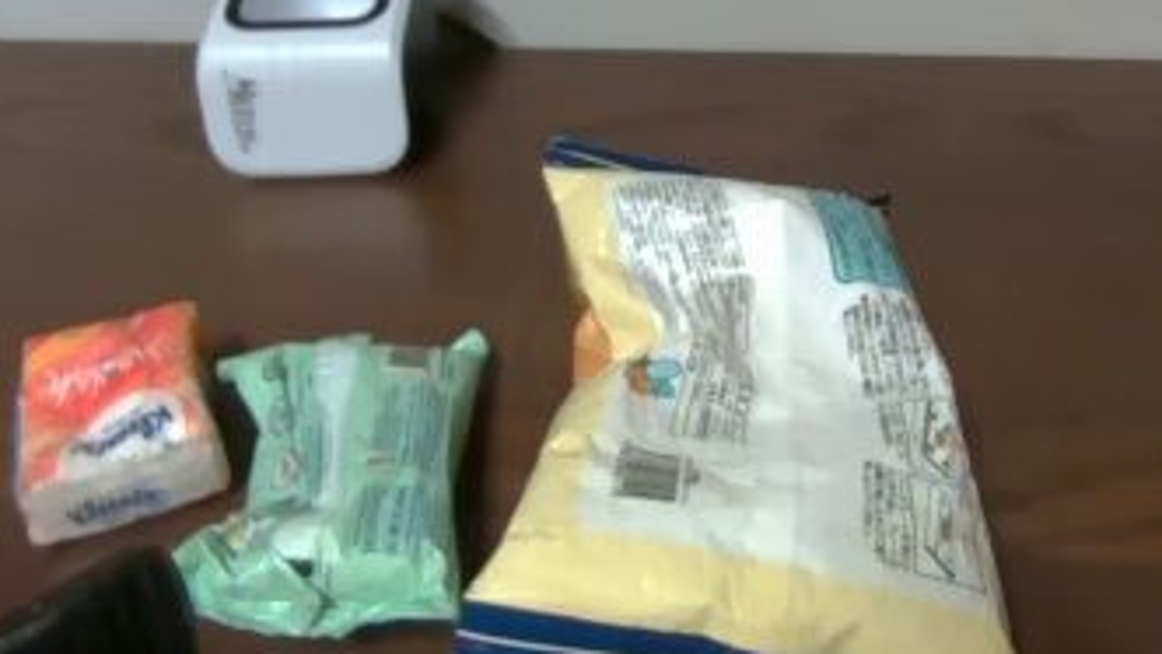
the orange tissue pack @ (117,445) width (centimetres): 5
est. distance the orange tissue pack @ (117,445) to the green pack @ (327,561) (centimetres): 9
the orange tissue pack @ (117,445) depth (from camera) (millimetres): 316
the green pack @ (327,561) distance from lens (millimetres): 276
